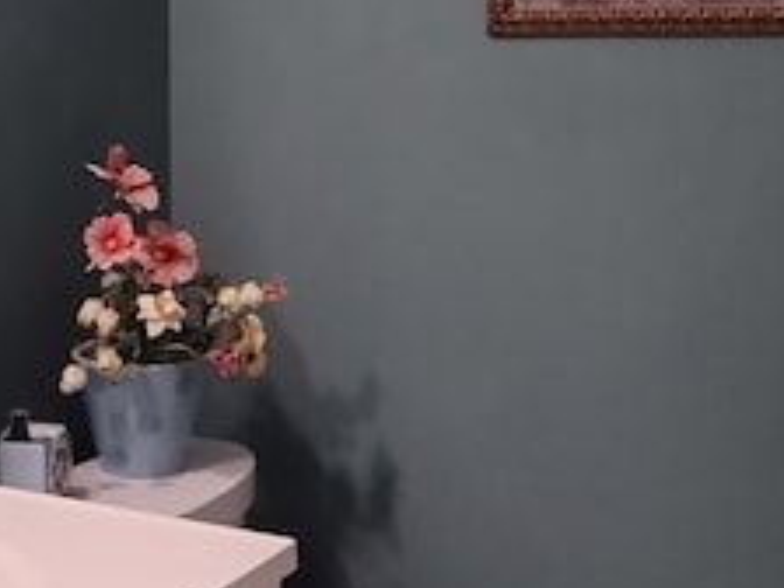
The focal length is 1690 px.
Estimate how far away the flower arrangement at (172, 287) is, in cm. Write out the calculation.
Edges: (119, 145), (119, 372)
Physical size ≈ 24.4 cm
Size in pixels = 372 − 145 = 227 px
Distance = focal length × physical size / size in pixels = 1690 × 24.4 / 227 = 181.7 cm
